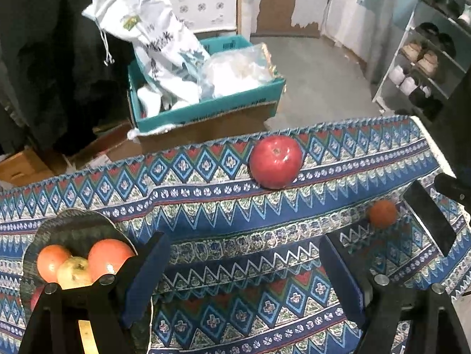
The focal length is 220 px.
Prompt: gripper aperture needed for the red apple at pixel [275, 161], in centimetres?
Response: around 7.2 centimetres

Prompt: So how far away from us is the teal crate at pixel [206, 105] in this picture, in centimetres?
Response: around 43.5 centimetres

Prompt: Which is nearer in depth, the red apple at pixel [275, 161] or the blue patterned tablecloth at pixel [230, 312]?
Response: the blue patterned tablecloth

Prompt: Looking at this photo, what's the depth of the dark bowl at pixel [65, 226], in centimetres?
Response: around 24.4 centimetres

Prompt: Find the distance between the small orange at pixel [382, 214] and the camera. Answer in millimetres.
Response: around 275 millimetres

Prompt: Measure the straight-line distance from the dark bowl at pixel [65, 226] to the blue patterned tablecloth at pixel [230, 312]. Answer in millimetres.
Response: around 266 millimetres

